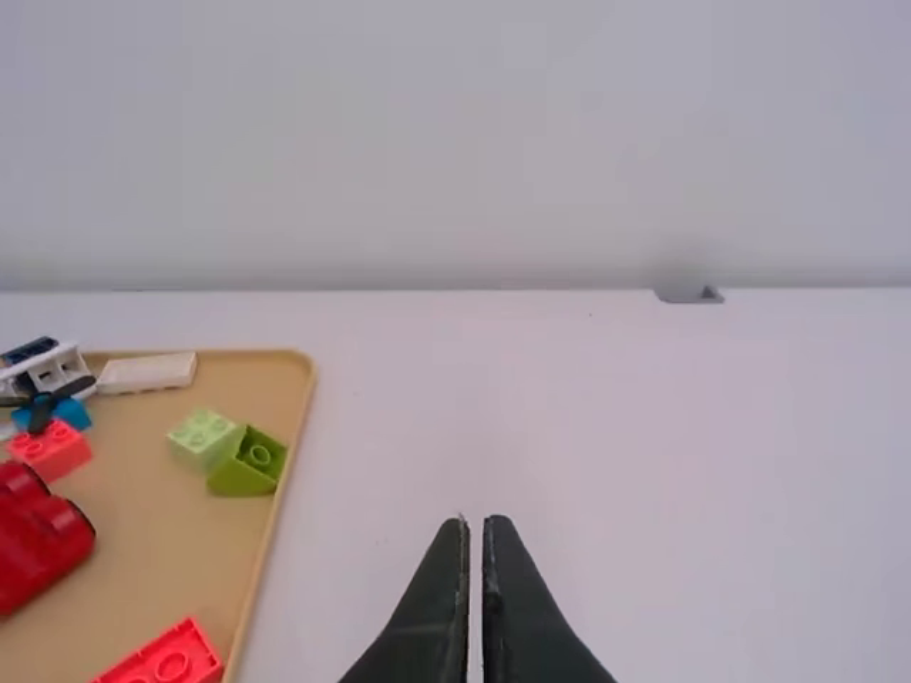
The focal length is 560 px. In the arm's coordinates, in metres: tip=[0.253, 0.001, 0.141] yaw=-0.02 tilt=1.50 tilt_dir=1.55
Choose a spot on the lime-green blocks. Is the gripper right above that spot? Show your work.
Lime-green blocks: at (245, 461)
Going straight down, the gripper lands: below the picture
Offset right in the picture: about -0.132 m
Offset up in the picture: about 0.187 m
Picture right, in the arm's axes = (cos(yaw), sin(yaw)) = (cos(-0.02), sin(-0.02)) = (1.000, -0.020)
Picture up, in the arm's axes = (-sin(yaw), cos(yaw)) = (0.020, 1.000)
Move = offset right * picture right + offset up * picture up = -0.132 * (1.000, -0.020) + 0.187 * (0.020, 1.000) = (-0.128, 0.190) m
New position = tip + move = (0.253, 0.001) + (-0.128, 0.190) = (0.125, 0.191) m
Distance to move = sqrt((-0.128)^2 + 0.190^2) = 0.229 m
Lined up (within 0.02 m)? 0.229 >= 0.02, so no
